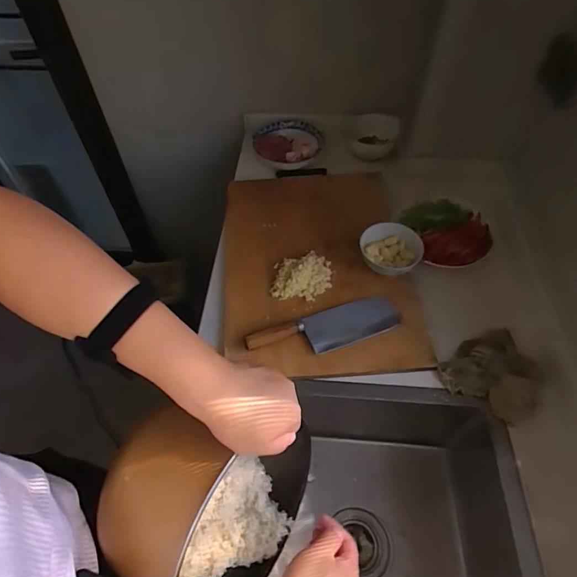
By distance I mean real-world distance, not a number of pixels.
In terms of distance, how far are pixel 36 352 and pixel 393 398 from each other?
1439 mm

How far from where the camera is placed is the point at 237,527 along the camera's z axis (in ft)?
1.667

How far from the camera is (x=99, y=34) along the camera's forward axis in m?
1.085

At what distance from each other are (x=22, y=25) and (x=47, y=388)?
1212 mm

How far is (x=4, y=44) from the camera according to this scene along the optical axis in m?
1.102

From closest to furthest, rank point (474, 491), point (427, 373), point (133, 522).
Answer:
1. point (133, 522)
2. point (427, 373)
3. point (474, 491)

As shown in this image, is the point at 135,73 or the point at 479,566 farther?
the point at 135,73

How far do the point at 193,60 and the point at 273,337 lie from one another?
3.225ft

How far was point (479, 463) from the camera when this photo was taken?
819 millimetres

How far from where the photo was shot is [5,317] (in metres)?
1.461

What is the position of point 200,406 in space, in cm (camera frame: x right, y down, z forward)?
(-7.4, 9.9, 33.6)

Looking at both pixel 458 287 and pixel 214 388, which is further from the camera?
pixel 458 287

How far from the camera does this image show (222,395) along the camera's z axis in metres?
0.341

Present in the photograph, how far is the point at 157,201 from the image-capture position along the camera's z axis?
1.455 metres

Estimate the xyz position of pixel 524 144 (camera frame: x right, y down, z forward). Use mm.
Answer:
(456, -279, 790)

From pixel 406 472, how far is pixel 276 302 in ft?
1.641

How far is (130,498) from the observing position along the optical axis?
377mm

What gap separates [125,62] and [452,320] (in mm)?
1158

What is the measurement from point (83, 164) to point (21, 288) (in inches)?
51.48

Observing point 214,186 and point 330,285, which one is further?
point 214,186

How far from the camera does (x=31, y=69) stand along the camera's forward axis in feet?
3.818

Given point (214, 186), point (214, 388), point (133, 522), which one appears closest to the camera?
point (214, 388)

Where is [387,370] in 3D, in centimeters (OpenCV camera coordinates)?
(16.1, 13.5, 66.4)
